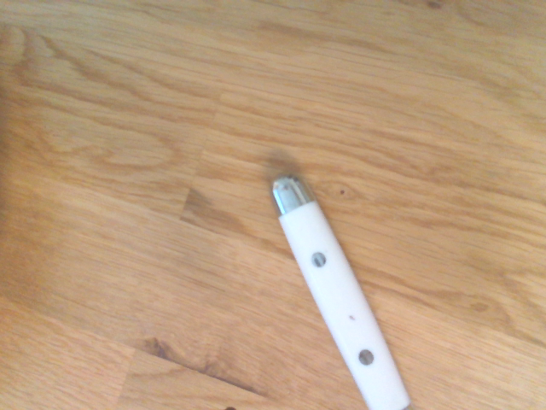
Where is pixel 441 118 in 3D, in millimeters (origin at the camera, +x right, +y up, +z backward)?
(62, 31, -194)

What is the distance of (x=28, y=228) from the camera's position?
0.677 ft

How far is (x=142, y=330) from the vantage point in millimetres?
199

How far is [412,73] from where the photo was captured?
196mm

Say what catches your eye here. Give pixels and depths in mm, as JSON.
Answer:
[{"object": "pale handle", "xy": [341, 300], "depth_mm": 179}]

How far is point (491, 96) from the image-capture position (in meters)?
0.192

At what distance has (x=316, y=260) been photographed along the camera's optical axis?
182 mm

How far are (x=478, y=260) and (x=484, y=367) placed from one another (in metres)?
0.038

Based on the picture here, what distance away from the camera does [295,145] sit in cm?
19.9

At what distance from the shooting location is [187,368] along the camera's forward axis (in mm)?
196

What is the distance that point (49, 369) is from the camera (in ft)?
0.657

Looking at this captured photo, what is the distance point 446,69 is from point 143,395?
166 millimetres

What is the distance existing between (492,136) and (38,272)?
180mm

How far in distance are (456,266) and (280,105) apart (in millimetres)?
89

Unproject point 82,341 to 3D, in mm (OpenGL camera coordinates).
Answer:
(-74, -54, -201)
